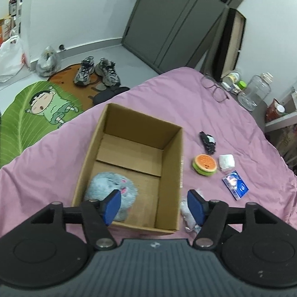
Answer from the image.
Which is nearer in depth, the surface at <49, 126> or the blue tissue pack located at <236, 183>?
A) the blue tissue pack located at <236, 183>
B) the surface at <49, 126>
A
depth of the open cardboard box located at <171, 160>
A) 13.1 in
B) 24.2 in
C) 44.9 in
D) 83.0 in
A
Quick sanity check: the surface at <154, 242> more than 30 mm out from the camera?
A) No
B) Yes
B
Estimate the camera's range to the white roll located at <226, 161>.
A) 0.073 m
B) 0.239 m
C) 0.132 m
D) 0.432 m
D
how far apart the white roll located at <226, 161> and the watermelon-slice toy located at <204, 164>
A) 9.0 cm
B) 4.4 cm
A
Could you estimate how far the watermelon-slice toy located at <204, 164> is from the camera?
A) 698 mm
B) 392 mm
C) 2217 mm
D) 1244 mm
B
